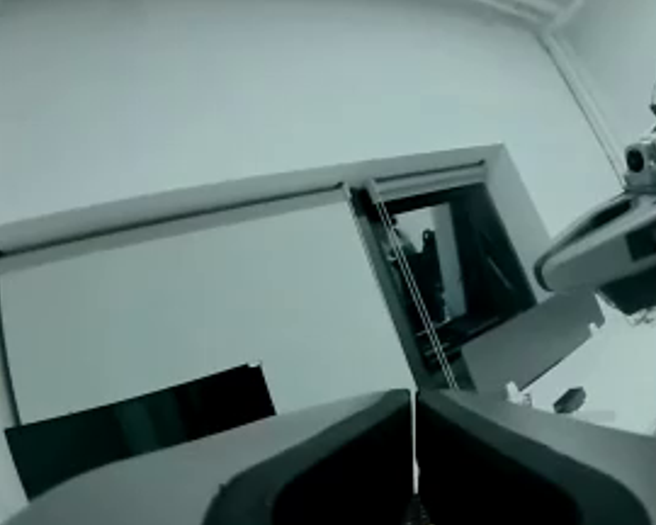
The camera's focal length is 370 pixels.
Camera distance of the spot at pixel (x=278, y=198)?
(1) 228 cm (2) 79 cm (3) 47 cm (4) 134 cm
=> 4
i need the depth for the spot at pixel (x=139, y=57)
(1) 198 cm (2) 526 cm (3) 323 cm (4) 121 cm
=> 4
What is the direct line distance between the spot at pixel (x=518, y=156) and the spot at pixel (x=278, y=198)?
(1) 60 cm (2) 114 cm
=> 2
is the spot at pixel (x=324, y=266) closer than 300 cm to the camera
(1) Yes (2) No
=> 1
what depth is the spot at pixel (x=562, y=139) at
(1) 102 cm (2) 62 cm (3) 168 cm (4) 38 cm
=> 3
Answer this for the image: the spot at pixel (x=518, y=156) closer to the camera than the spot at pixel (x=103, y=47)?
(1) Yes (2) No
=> 2
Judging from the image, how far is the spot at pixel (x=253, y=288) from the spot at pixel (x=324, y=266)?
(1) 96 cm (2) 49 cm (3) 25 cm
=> 3
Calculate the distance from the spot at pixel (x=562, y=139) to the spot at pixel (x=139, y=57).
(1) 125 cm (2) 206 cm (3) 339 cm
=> 2
